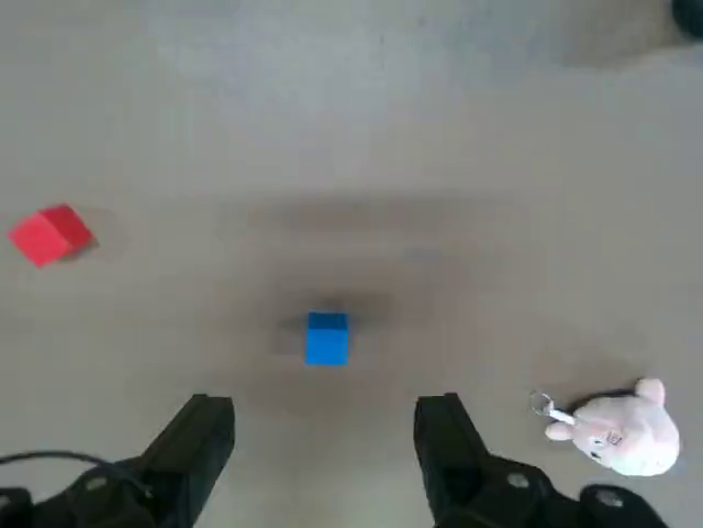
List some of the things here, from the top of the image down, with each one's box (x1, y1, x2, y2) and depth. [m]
- red cube: [9, 205, 93, 267]; 0.330 m
- blue cube: [305, 312, 348, 366]; 0.371 m
- pink plush keychain: [532, 378, 680, 476]; 0.390 m

